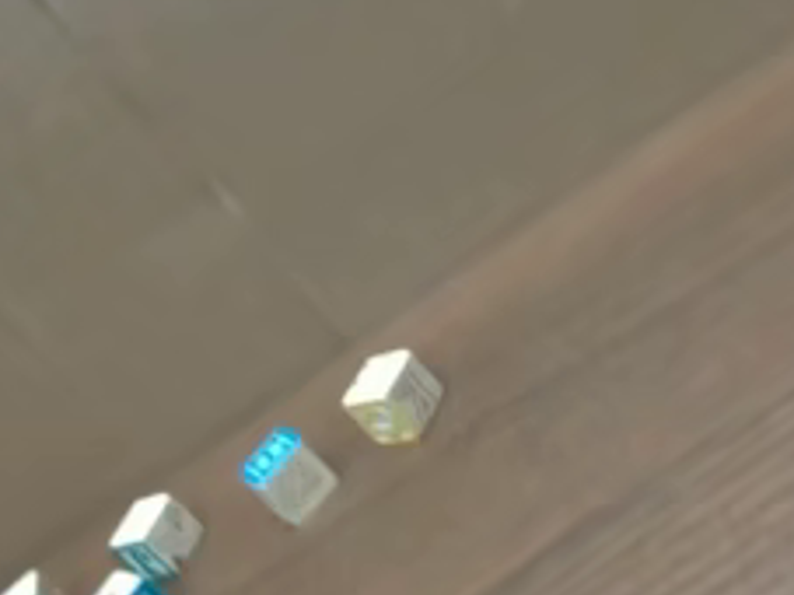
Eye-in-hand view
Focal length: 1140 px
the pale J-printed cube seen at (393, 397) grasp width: 1.5 inches
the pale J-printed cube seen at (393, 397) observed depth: 20.3 inches
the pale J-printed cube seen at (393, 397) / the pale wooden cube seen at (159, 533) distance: 6.1 inches
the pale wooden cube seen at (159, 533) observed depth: 22.7 inches
